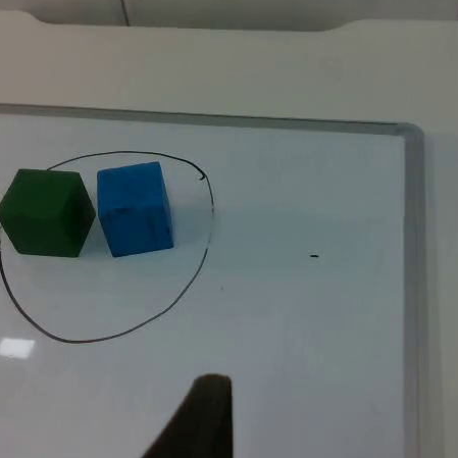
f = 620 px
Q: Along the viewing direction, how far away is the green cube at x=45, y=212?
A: 465 millimeters.
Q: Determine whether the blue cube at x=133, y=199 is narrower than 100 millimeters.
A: Yes.
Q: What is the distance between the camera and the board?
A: 459 millimeters.
